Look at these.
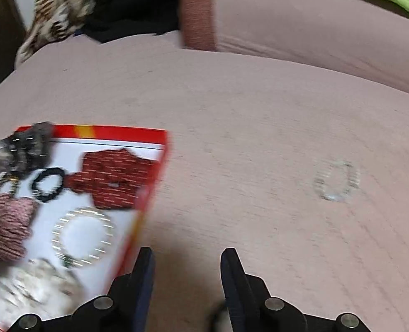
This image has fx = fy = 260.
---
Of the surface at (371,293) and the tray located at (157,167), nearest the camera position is the surface at (371,293).
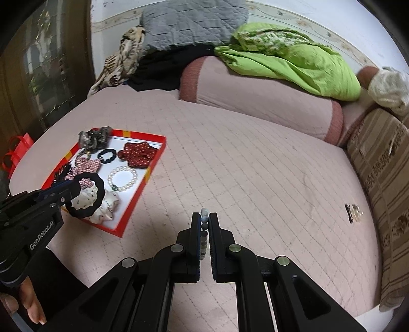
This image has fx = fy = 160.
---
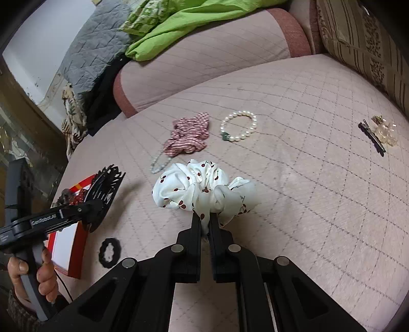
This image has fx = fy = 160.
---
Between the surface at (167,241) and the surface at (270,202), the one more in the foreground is the surface at (270,202).
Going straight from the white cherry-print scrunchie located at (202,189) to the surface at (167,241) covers 10.6 centimetres.
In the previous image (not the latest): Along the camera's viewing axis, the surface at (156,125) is 47.2 centimetres out.
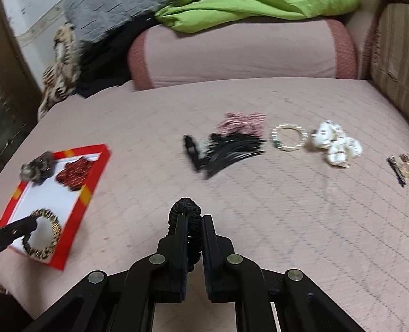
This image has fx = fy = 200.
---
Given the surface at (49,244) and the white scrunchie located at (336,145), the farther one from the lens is the white scrunchie located at (336,145).
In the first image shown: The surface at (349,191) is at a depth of 26.4 centimetres.
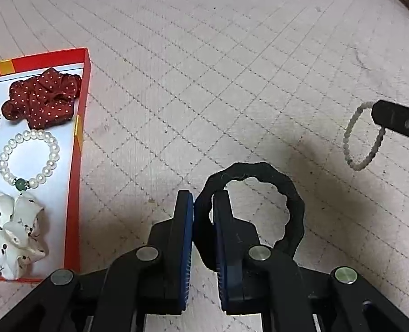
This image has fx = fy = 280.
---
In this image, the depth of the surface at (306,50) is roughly 36.4 centimetres.
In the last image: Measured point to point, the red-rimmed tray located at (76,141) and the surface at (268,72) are 24.4 centimetres apart.
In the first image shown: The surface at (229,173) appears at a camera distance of 28.8 centimetres.
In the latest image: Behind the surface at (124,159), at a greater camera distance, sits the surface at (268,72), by 7.9 centimetres.
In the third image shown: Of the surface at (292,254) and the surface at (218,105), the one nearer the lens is the surface at (292,254).
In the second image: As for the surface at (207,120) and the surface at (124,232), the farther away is the surface at (207,120).
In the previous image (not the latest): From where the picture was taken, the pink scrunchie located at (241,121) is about 32.4 centimetres away.
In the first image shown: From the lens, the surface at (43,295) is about 15.9 centimetres away.
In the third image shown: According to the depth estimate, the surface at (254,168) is 19.1 centimetres from the camera.
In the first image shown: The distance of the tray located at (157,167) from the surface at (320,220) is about 18.1 centimetres.
